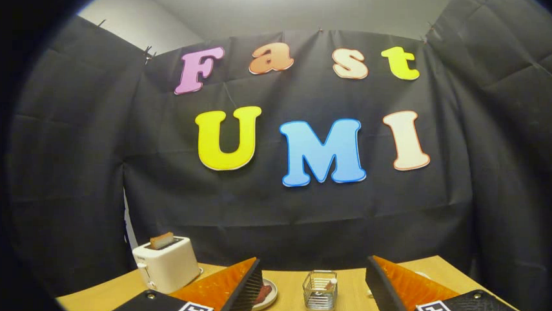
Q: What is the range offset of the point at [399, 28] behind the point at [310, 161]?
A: The distance from the camera to the point at [399, 28] minus the distance to the point at [310, 161] comes out to 0.218 metres.
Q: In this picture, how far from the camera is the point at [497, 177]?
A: From where the picture was taken, the point at [497, 177] is about 0.432 metres away.
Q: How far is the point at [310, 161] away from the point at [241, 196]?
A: The straight-line distance between the point at [310, 161] and the point at [241, 196] is 0.315 metres.
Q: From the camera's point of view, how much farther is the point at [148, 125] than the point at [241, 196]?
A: The extra depth of the point at [148, 125] over the point at [241, 196] is 0.199 metres.
